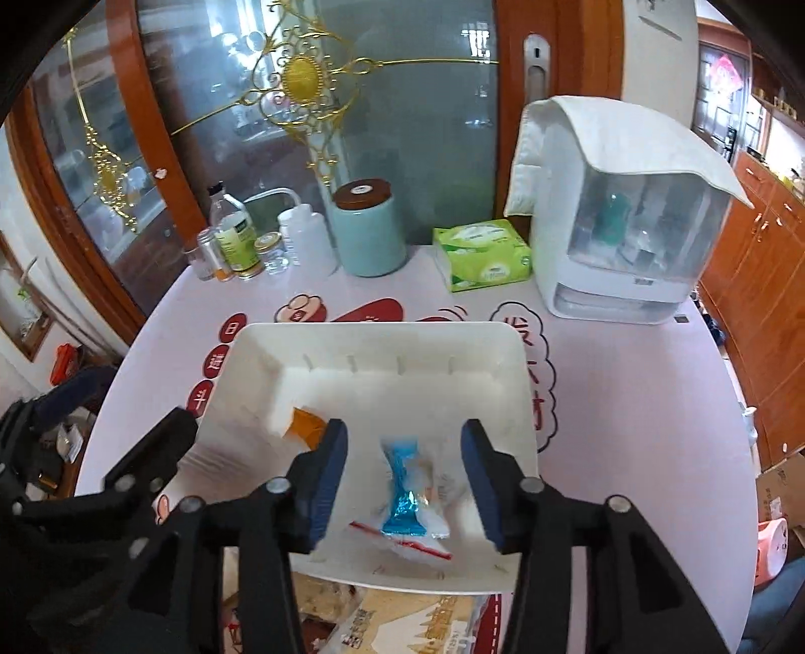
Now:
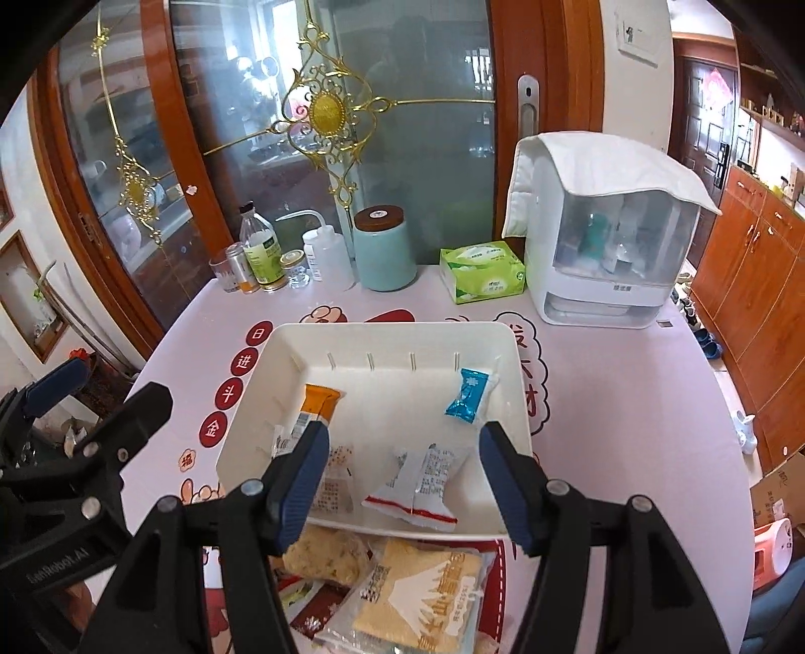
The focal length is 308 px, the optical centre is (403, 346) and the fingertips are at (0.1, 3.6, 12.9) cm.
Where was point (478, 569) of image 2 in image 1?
[470, 611]
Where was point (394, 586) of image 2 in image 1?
[378, 631]
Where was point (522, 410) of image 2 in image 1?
[528, 424]
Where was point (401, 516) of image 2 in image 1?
[388, 547]
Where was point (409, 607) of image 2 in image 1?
[394, 651]
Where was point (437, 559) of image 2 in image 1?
[425, 601]
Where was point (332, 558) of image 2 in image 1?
[312, 595]
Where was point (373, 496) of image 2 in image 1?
[357, 522]
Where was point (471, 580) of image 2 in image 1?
[462, 625]
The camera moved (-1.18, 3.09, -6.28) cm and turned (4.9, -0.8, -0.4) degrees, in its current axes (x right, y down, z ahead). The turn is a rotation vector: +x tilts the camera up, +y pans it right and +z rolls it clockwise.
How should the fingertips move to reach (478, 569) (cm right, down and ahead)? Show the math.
Same point in image 1: (470, 611)
Lens distortion: too large to triangulate
Estimated depth ≈ 22.3 cm
Right of the camera ≈ 6.9 cm
Down from the camera ≈ 20.5 cm
From the fingertips = (right, down, depth) - fingertips = (6.9, 20.5, 22.3) - (0.1, 3.6, 12.9) = (6.8, 16.9, 9.4) cm
Between the fingers? no
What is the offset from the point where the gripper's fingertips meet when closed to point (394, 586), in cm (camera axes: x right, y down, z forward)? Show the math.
Same point in image 1: (378, 631)
Lens distortion: too large to triangulate
Estimated depth ≈ 20.9 cm
Right of the camera ≈ -0.8 cm
Down from the camera ≈ 21.1 cm
From the fingertips = (right, down, depth) - fingertips = (-0.8, 21.1, 20.9) - (0.1, 3.6, 12.9) = (-0.9, 17.5, 8.0) cm
Between the fingers? no
